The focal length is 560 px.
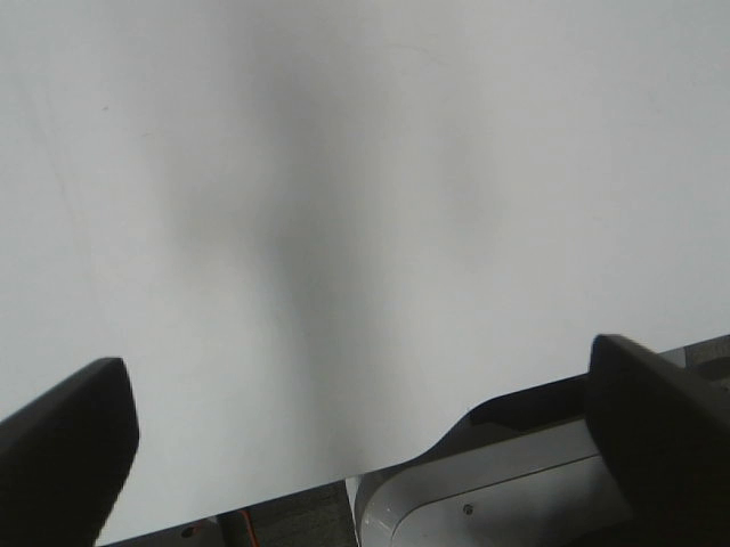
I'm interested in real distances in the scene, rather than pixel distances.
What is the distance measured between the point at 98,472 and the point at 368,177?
0.208m

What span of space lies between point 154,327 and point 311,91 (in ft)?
0.469

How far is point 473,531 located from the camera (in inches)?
20.97

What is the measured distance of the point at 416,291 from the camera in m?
0.306

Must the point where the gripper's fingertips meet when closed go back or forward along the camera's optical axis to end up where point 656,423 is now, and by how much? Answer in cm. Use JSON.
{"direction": "back", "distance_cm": 2.3}

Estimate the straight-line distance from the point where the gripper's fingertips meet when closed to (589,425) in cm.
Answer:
5.0

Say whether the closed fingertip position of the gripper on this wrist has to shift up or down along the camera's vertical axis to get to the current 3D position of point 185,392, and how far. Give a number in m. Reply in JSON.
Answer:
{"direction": "down", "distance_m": 0.043}

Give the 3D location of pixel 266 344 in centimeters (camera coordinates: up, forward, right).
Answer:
(-5.1, 29.8, -5.1)

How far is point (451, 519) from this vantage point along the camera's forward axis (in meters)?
0.528

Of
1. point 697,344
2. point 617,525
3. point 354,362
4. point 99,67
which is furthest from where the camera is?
point 617,525

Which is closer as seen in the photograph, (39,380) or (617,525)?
(39,380)

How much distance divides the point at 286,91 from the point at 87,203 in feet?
0.361

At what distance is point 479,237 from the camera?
307mm

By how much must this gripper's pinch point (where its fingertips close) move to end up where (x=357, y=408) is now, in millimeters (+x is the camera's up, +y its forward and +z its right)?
(-57, 191, -3)

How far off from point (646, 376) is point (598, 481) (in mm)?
519

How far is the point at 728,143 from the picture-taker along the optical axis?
0.320m

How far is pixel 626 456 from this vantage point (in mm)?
108

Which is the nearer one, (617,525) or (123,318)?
(123,318)

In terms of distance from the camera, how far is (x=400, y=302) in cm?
30.6

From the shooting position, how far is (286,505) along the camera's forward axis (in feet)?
3.335

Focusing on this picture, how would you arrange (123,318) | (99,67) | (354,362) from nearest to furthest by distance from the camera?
(99,67), (123,318), (354,362)

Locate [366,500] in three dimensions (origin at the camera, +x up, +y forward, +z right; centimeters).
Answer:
(-25.1, 56.3, 0.4)

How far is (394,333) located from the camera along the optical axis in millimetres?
308

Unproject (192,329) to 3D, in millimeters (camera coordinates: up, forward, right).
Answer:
(-42, 290, -88)

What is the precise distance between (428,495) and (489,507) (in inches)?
2.32

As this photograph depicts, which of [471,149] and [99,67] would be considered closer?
[99,67]

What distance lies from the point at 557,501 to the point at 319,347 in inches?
14.53
